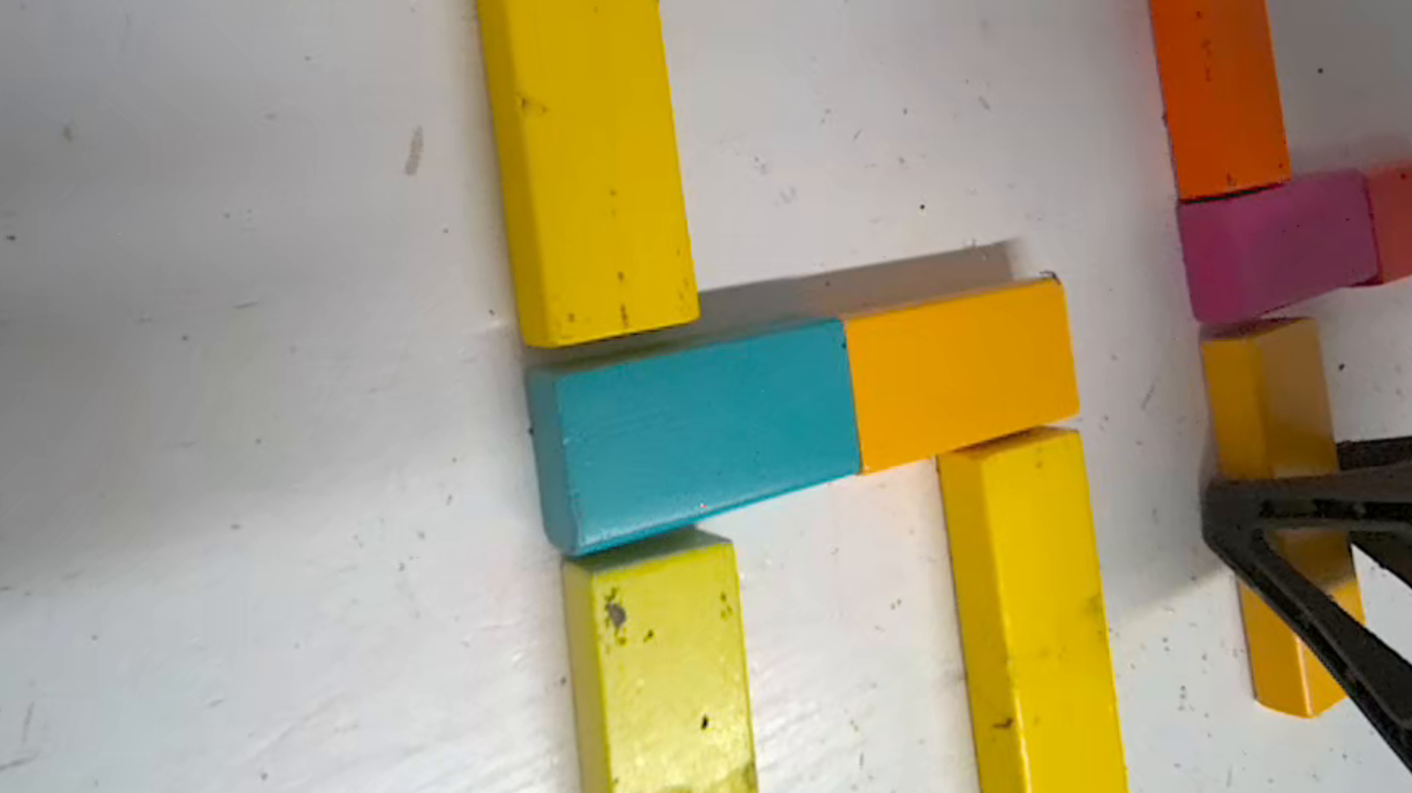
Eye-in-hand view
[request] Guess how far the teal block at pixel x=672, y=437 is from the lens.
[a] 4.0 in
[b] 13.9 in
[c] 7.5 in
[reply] [c]
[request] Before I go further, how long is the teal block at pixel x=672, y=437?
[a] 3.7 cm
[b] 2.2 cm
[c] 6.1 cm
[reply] [c]
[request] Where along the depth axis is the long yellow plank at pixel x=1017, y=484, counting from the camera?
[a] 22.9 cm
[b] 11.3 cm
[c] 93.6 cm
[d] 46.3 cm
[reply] [a]
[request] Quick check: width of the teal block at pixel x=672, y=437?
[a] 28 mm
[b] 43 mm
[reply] [a]
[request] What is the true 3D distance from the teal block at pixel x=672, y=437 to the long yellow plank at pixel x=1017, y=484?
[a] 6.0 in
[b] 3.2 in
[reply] [b]
